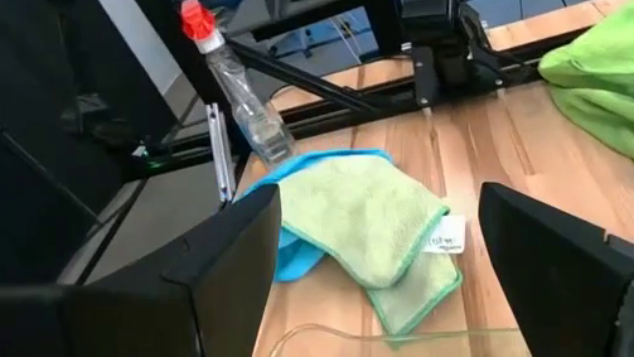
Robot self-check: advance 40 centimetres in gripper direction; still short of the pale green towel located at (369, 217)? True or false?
false
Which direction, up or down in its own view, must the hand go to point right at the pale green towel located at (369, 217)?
down
